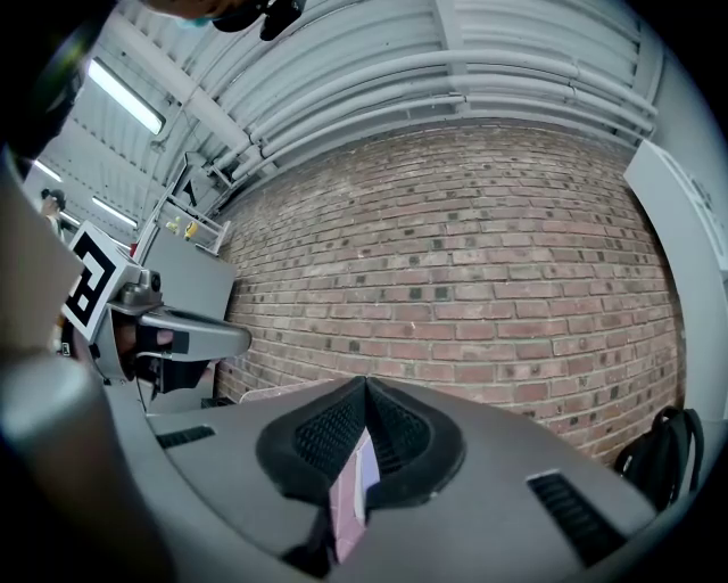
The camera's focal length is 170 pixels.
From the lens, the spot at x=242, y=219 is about 128 cm away.
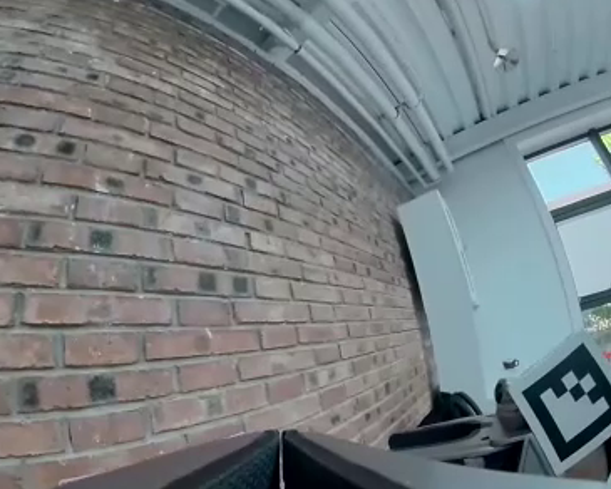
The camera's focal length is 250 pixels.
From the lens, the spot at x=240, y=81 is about 90 cm away.
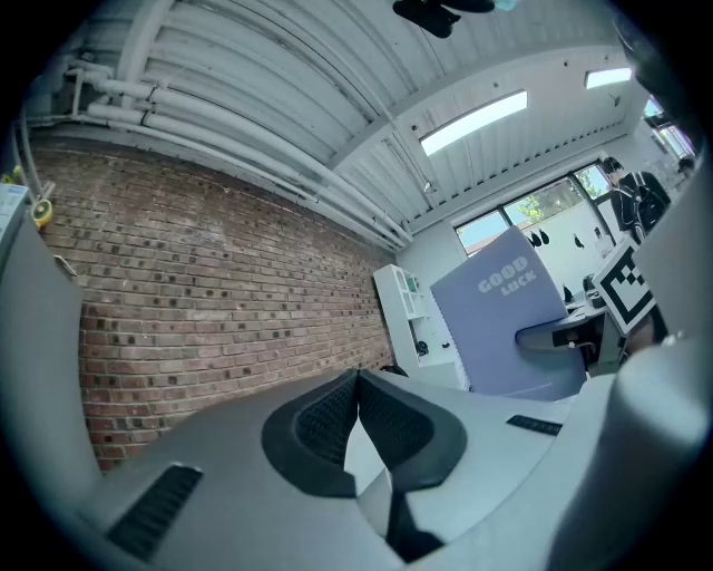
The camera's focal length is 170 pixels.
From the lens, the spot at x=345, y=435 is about 8 cm away.
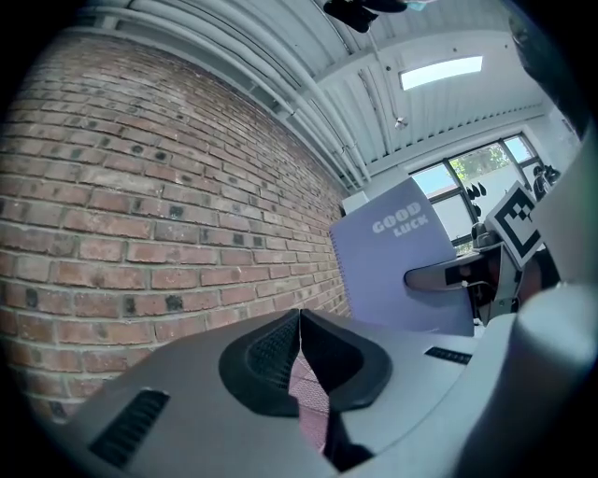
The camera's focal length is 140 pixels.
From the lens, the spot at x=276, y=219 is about 63 cm away.
